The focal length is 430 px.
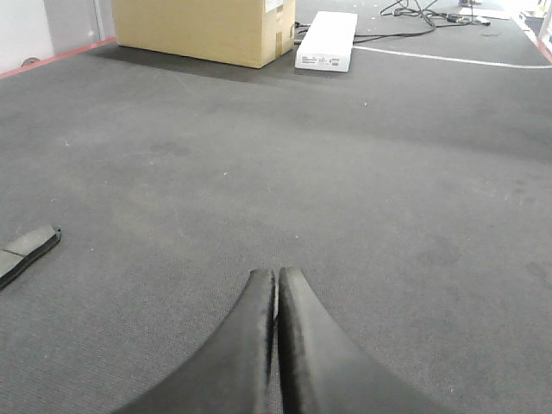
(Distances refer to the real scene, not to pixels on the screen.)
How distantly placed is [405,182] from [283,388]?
57.0 centimetres

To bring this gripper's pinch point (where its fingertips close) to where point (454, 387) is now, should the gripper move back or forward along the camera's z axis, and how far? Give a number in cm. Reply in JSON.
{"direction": "forward", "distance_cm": 24.3}

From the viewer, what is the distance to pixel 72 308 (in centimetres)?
42.0

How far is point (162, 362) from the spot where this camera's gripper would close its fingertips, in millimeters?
296

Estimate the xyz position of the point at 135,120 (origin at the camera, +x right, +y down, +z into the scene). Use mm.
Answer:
(-263, -137, 806)

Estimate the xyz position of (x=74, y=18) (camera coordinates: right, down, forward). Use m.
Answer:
(-0.574, -0.498, 1.230)

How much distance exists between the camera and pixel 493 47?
4.624 ft

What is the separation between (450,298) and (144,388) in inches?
12.20

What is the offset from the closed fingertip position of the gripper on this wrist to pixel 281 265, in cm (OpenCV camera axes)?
(0.6, 5.2, 36.1)

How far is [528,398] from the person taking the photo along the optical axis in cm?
35.7

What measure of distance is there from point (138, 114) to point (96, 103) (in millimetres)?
105

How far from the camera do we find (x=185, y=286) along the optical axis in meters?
0.45

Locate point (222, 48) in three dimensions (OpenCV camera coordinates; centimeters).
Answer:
(-14.1, -37.8, 112.2)

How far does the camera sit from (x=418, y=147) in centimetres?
75.6

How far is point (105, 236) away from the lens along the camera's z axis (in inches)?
20.26

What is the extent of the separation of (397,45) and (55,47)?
3.370ft

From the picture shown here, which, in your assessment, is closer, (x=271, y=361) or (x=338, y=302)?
(x=271, y=361)

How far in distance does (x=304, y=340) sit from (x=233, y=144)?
0.67 m

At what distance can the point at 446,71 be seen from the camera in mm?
1159

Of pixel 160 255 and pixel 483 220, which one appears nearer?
pixel 160 255

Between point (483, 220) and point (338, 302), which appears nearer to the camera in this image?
point (338, 302)

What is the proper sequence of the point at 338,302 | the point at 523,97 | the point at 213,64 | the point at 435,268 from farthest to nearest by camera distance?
the point at 213,64, the point at 523,97, the point at 435,268, the point at 338,302

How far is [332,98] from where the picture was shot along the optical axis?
954mm

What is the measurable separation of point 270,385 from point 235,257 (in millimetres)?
163

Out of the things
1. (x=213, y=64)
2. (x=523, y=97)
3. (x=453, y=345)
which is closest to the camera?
(x=453, y=345)

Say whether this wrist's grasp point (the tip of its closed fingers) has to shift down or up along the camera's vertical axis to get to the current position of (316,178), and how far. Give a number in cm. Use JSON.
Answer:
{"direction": "up", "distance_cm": 5.1}

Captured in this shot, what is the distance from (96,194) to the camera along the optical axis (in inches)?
23.24
